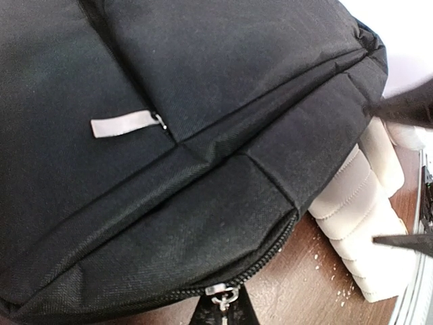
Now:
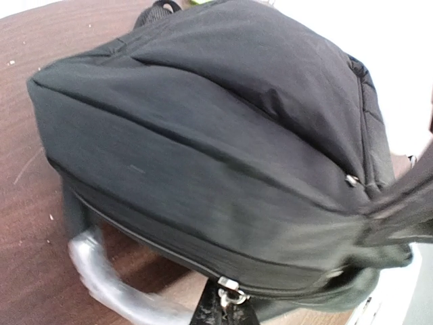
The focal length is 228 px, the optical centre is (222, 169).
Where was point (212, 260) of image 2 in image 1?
moved
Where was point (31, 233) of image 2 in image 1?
out of view
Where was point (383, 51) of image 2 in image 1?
[386, 23]
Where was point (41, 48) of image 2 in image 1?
out of view
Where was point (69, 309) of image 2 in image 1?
out of view
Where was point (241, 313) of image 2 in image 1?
on the gripper
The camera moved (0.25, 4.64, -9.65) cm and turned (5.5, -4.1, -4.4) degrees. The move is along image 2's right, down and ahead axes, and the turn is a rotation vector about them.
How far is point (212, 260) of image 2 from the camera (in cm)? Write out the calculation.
Same point in image 1: it moved, so can't triangulate
Estimated depth ≈ 9.5 cm
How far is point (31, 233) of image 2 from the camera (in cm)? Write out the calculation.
Same point in image 1: out of view, so can't triangulate
Estimated depth ≈ 14.4 cm
